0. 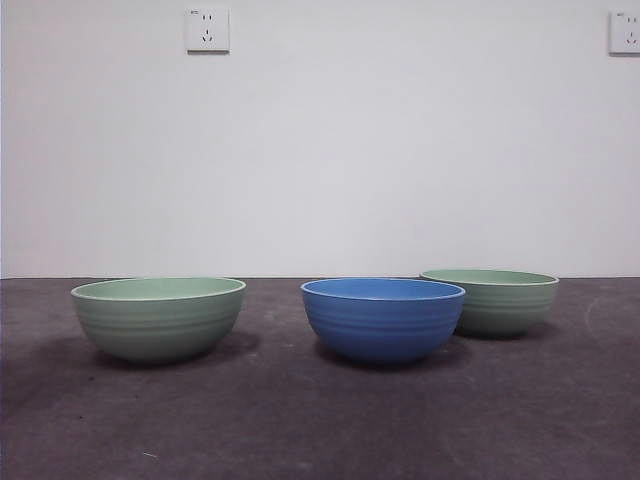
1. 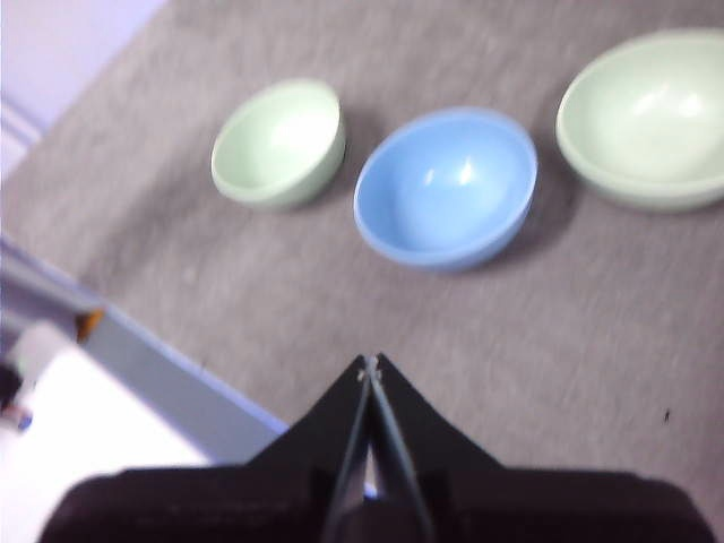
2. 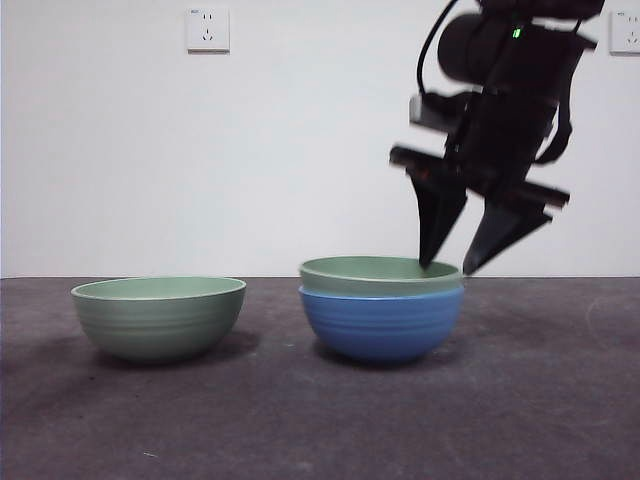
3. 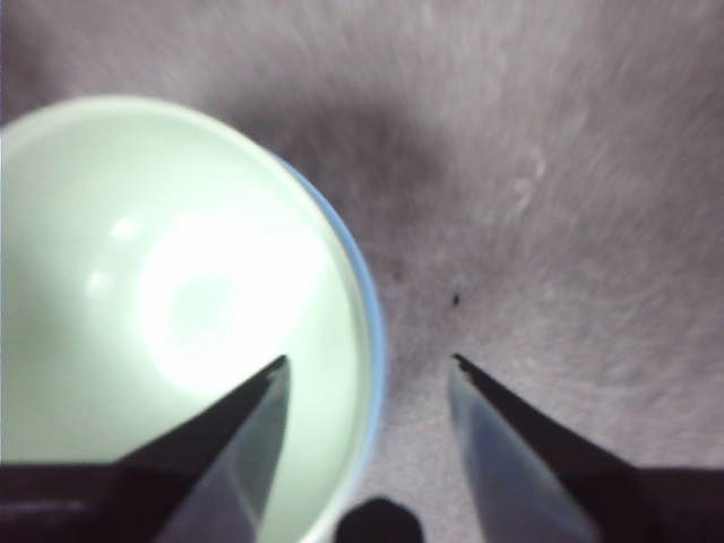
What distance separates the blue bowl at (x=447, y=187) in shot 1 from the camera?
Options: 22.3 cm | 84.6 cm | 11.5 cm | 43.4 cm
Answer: 43.4 cm
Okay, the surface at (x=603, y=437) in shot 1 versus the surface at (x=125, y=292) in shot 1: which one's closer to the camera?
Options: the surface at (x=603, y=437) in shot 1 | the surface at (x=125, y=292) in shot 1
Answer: the surface at (x=603, y=437) in shot 1
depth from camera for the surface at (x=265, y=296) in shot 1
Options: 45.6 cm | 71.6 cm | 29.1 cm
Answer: 45.6 cm
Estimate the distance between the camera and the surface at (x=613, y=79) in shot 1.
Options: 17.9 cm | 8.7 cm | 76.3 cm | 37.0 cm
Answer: 37.0 cm
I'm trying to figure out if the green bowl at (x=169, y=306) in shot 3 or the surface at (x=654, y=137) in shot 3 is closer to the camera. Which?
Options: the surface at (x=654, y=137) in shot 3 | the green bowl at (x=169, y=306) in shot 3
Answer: the surface at (x=654, y=137) in shot 3
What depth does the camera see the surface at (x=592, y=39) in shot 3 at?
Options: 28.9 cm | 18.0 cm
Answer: 18.0 cm
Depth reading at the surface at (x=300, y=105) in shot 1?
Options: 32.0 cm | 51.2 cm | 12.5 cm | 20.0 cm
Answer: 51.2 cm
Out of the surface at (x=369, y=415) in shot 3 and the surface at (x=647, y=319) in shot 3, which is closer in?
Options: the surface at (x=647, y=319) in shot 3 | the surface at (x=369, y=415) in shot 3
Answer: the surface at (x=369, y=415) in shot 3
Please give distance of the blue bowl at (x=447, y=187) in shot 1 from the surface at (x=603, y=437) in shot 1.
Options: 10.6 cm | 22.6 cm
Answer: 22.6 cm
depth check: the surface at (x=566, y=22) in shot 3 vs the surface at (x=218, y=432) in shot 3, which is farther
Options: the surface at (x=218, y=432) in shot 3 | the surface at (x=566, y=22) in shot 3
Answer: the surface at (x=566, y=22) in shot 3
